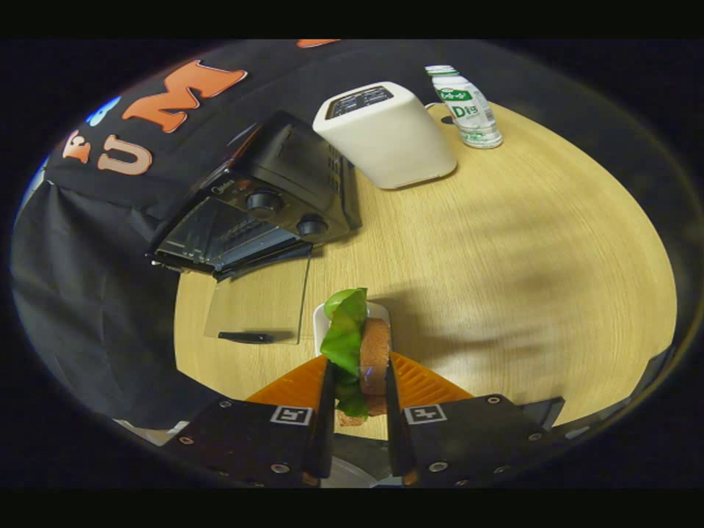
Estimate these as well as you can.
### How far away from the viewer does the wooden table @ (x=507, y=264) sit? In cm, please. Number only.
21.6

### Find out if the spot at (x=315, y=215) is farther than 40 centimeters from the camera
no

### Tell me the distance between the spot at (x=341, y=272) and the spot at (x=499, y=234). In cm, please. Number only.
20.7

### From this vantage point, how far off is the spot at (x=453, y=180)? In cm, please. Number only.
28.6

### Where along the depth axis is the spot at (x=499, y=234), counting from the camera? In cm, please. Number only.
23.1

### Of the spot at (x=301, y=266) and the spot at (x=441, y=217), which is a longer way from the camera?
spot at (x=301, y=266)

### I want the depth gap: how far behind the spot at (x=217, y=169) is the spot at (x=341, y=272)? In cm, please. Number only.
12.5

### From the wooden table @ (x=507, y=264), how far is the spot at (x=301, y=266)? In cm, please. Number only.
28.4

